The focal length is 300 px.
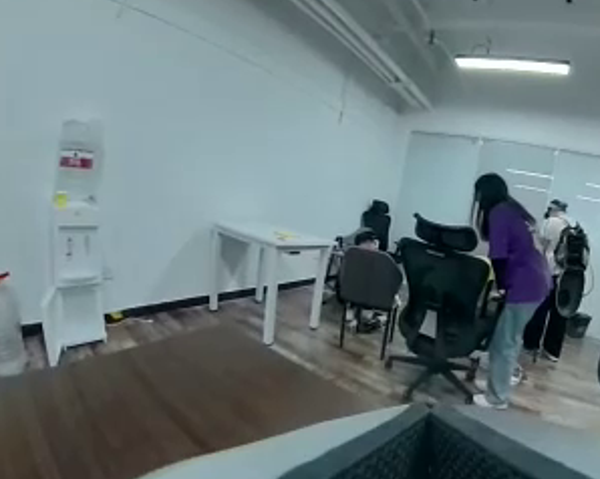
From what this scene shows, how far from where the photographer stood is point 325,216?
351.3 cm

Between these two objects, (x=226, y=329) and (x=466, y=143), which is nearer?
(x=226, y=329)

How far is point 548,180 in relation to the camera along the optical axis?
9.118 feet

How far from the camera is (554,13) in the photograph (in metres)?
1.897

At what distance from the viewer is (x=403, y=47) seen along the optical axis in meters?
3.429

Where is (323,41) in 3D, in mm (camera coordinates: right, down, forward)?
(109, -2028, 2933)

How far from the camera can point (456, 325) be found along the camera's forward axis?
4.455 ft

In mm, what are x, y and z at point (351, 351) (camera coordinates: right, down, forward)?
(338, 816, 2152)

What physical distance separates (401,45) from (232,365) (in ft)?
13.451

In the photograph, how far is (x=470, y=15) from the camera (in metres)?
2.543

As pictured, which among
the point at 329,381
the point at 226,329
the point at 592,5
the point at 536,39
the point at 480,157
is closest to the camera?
the point at 329,381

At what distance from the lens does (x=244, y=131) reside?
8.653ft

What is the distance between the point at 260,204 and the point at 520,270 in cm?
223.7

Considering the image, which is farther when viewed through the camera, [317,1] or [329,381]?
[317,1]

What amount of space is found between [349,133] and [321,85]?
675 millimetres

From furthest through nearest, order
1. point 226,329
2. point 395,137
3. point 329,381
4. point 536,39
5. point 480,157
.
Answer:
point 395,137 > point 480,157 > point 536,39 > point 226,329 > point 329,381

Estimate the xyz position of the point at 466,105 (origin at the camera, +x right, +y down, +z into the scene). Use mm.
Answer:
(2086, -1873, 3501)

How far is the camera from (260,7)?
2.396 meters

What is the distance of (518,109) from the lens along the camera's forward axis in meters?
3.012

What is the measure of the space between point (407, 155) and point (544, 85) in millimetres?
2114

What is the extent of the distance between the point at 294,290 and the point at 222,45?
2.362 metres

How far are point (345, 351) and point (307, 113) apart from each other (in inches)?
88.68

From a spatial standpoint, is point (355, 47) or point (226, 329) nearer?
point (226, 329)
